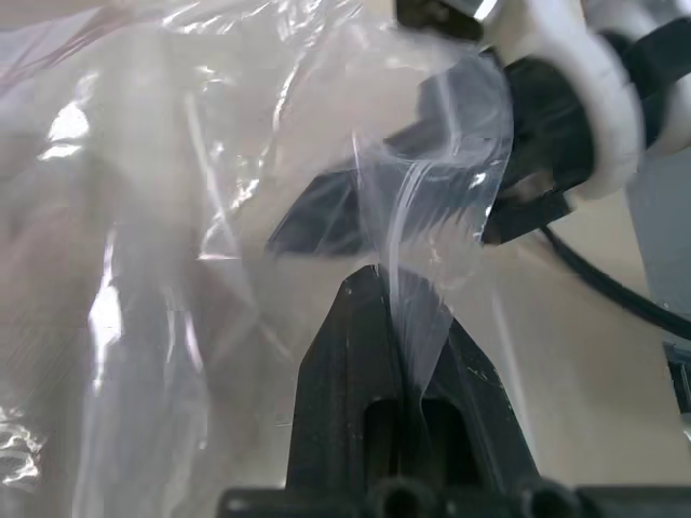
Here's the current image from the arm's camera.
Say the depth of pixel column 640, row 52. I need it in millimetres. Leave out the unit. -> 115
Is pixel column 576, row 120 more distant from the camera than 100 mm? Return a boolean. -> true
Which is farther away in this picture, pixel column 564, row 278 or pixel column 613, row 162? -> pixel column 564, row 278
